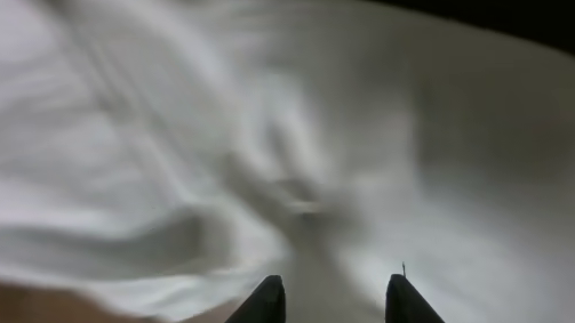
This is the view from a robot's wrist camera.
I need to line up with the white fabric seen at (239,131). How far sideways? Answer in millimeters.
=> 37mm left.
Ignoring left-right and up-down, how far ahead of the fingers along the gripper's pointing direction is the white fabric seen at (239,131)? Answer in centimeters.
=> The white fabric seen at (239,131) is 6.2cm ahead.
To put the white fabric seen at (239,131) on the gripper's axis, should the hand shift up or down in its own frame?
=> Move the gripper up.
